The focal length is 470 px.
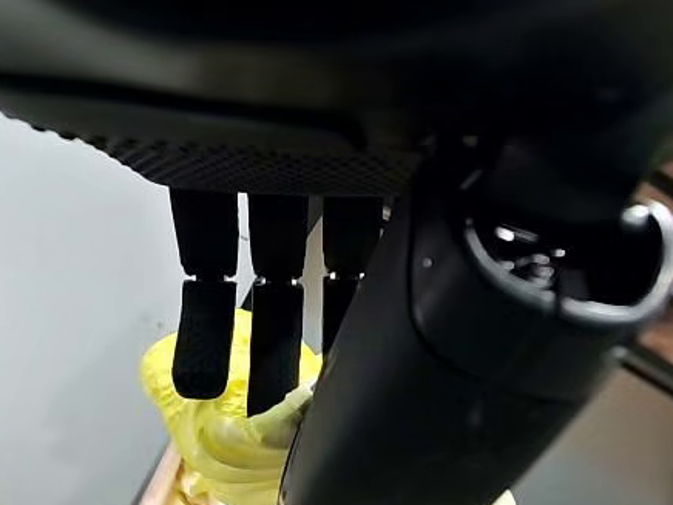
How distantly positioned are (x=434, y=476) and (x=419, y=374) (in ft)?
0.063

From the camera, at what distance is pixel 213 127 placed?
6.0 cm

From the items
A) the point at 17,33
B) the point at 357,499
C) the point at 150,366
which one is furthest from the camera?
the point at 150,366

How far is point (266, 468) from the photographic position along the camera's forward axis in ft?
0.405

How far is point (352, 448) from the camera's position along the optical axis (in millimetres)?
69

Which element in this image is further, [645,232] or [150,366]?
[150,366]

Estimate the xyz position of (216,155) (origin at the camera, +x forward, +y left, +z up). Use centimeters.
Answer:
(7.2, 1.8, 1.4)

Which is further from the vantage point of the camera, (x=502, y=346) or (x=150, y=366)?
(x=150, y=366)

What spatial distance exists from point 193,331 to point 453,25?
0.380 feet

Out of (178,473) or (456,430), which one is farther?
(178,473)

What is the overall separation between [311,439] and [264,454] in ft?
0.165

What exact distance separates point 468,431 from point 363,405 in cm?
1.5

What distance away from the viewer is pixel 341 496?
74mm

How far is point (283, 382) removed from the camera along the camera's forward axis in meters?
0.144

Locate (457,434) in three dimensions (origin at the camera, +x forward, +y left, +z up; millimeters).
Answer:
(60, -16, -24)

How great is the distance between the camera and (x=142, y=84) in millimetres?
52

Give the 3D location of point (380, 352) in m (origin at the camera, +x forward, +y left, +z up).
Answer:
(0.061, -0.006, -0.013)

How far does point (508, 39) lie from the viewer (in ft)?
0.148

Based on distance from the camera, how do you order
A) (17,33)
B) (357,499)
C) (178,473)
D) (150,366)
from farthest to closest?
(178,473) > (150,366) > (357,499) > (17,33)

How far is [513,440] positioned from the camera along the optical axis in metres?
0.060

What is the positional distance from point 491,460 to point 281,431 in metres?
0.071

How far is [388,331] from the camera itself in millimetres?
59
